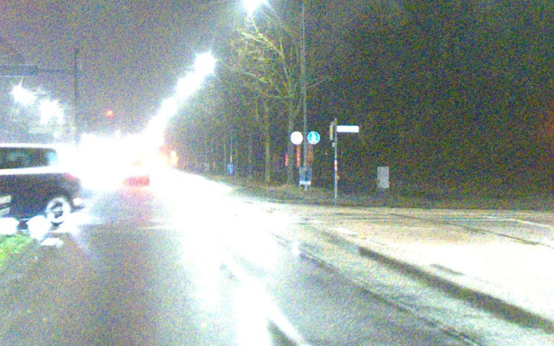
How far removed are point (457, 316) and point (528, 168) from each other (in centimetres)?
4270

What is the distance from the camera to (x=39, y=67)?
44.5 m

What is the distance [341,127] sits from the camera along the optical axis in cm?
4677

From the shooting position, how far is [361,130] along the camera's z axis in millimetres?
46922

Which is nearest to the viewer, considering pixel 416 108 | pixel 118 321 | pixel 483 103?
pixel 118 321

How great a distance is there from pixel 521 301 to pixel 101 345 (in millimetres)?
5435

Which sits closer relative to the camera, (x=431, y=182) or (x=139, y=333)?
(x=139, y=333)

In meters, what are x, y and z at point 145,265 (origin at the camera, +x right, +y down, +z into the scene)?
(-2.00, 1.34, 15.26)

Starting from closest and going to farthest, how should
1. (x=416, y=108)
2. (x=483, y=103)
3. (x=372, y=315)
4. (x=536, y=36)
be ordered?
1. (x=372, y=315)
2. (x=536, y=36)
3. (x=483, y=103)
4. (x=416, y=108)

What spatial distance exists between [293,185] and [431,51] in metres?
16.9

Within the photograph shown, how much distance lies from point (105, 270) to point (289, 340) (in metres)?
6.29

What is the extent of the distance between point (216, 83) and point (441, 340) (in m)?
60.9

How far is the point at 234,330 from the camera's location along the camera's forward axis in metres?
9.61

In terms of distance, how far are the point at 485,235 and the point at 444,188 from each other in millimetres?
31648

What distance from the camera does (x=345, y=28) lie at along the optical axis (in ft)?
196

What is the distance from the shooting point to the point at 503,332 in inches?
386

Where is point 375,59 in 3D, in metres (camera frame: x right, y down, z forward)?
(7.21, -8.03, 75.88)

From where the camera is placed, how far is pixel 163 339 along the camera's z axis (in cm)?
906

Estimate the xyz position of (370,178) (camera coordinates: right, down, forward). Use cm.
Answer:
(576, 34, 6346)

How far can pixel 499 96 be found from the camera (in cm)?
5557

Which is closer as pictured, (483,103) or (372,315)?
(372,315)

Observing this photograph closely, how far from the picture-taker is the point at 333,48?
179ft

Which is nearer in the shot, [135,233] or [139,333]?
[139,333]
